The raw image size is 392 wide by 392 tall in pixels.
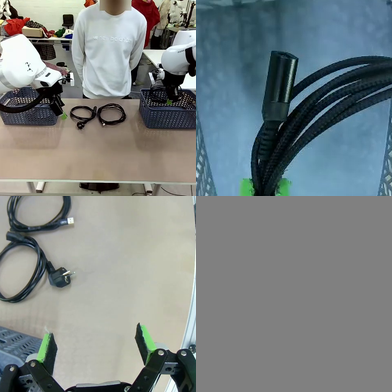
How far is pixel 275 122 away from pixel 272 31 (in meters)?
0.141

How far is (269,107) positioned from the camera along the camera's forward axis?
4.88 inches

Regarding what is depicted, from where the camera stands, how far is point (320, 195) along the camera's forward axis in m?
0.322

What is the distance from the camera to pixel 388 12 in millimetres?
259

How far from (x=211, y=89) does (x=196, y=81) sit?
16 mm

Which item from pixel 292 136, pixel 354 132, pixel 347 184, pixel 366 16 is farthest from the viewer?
pixel 347 184

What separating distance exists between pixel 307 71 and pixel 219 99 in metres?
0.087

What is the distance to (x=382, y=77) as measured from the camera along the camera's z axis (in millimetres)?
129

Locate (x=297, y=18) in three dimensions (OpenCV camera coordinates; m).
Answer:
(0.004, -0.071, 0.247)

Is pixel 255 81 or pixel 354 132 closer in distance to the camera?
pixel 255 81

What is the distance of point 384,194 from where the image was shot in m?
0.325

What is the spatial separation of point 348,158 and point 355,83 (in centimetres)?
19.9

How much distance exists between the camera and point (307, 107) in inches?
4.99

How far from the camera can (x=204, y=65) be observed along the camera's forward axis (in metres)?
0.243

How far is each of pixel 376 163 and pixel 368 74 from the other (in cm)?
21.7

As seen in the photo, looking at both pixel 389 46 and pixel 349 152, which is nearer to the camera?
pixel 389 46

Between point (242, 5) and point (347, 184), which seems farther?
point (347, 184)

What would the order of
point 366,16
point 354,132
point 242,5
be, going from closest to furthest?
1. point 242,5
2. point 366,16
3. point 354,132

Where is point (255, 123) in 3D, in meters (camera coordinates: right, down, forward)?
(-0.037, 0.025, 0.275)

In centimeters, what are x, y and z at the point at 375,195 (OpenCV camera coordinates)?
(10.7, 12.4, 34.1)

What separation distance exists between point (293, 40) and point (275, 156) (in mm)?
149

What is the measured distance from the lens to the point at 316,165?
1.001 feet

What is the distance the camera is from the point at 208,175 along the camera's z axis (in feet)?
0.875
